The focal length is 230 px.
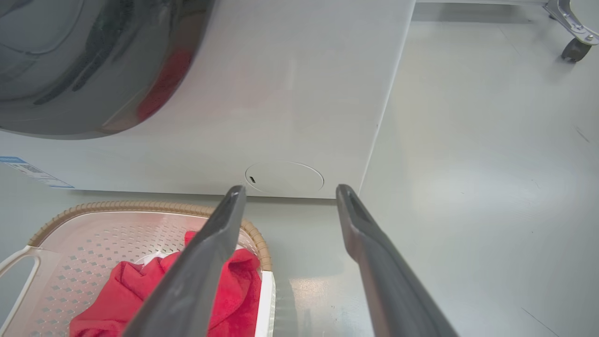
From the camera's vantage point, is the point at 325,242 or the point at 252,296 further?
the point at 325,242

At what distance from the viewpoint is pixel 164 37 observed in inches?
5.56

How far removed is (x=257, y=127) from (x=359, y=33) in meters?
0.13

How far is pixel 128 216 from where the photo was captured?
11.44 inches

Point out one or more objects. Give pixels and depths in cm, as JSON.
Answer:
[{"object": "round cover", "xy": [284, 179], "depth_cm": 32.5}]

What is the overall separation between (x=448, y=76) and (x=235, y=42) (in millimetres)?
558

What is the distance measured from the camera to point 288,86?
0.653 feet

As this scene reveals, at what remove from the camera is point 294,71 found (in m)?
0.19

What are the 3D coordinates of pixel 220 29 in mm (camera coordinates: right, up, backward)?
(-56, 110, -159)

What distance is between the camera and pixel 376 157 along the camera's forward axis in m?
0.43

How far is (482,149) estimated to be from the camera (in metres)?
0.42

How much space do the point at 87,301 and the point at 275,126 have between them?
0.33 metres

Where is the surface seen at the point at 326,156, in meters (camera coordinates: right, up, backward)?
(0.032, 0.035, -0.277)

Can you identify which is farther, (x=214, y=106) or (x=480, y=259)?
(x=480, y=259)

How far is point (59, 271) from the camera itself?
0.26 m

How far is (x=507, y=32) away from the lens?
1.954ft

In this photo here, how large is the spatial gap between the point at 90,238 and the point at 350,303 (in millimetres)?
355
